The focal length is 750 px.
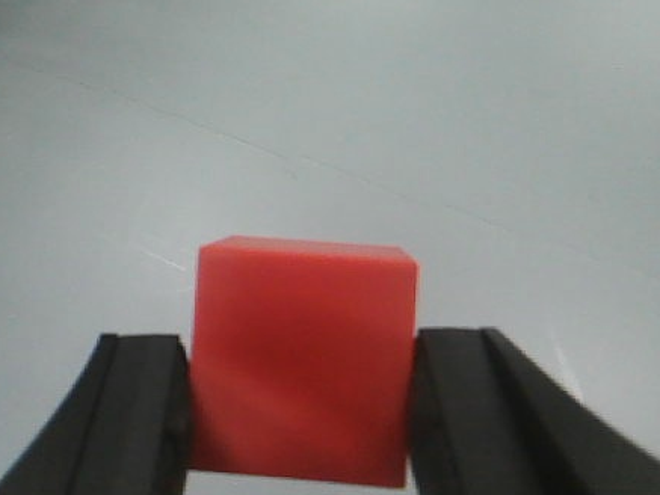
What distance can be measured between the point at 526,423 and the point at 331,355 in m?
0.03

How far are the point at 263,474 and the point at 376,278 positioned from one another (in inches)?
1.31

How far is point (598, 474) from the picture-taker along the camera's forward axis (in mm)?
79

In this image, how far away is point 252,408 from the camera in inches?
4.28

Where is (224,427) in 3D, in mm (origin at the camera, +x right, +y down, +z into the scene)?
(-15, 26, 109)

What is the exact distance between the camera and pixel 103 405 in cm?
9.4

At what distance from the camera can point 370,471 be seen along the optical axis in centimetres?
11.3

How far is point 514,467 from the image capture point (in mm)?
89

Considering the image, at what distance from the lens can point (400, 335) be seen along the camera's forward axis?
0.356 feet

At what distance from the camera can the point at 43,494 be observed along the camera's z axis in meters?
0.08

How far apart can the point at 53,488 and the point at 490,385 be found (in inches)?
2.16

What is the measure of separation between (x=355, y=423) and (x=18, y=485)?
4.7cm

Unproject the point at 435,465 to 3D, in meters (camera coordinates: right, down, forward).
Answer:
(0.013, 0.028, 0.099)

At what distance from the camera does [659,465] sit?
0.08 m

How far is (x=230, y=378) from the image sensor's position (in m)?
0.11

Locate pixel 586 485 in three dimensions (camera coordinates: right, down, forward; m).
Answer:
(0.025, 0.023, 0.078)

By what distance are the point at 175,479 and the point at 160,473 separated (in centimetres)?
1.2
